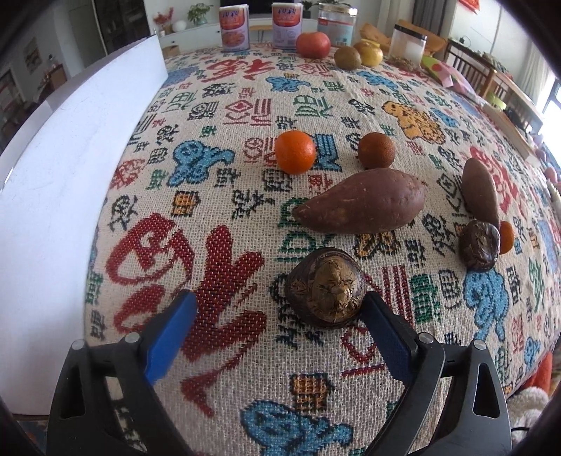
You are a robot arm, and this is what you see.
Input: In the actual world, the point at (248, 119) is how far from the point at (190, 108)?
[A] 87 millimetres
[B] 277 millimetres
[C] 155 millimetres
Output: [A]
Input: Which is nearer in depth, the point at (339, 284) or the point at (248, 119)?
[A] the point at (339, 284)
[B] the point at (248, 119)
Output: [A]
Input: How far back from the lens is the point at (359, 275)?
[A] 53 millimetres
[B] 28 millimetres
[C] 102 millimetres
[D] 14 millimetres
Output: [C]
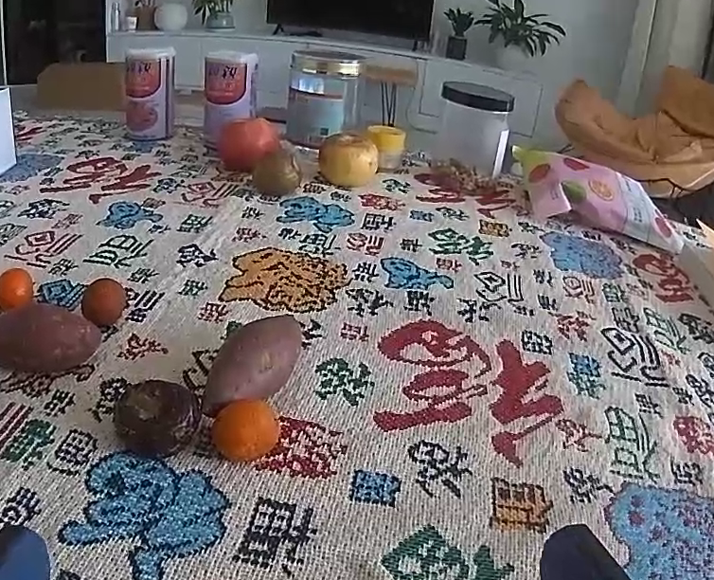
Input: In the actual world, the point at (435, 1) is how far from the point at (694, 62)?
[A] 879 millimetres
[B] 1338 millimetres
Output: [B]
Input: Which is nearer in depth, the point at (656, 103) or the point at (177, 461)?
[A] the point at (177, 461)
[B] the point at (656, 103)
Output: [A]
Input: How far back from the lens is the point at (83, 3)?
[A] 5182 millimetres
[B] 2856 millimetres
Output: [B]
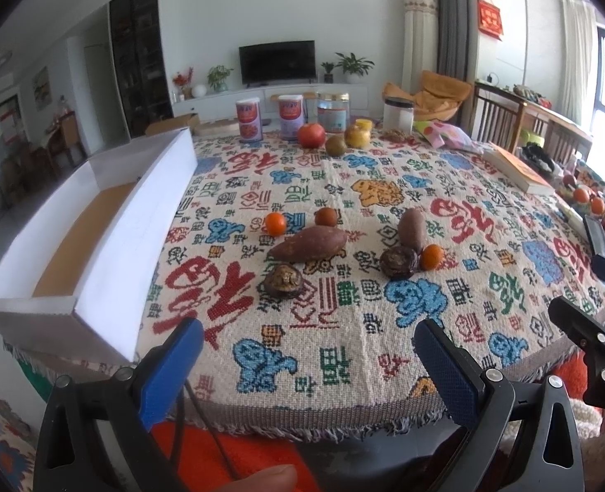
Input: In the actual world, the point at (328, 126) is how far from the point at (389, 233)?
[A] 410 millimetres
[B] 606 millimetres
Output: [A]
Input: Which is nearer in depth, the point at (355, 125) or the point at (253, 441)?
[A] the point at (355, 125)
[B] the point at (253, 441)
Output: [B]
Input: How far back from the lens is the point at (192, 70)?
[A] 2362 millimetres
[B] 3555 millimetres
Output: [A]
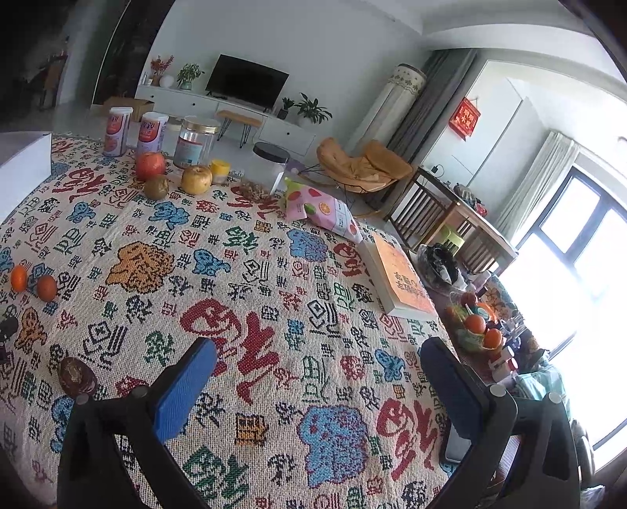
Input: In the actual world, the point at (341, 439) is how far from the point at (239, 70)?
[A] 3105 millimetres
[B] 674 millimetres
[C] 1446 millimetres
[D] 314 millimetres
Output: [A]
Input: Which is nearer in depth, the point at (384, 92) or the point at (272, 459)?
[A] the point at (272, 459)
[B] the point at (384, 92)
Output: [A]
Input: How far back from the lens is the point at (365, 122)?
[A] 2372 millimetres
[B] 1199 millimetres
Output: [A]
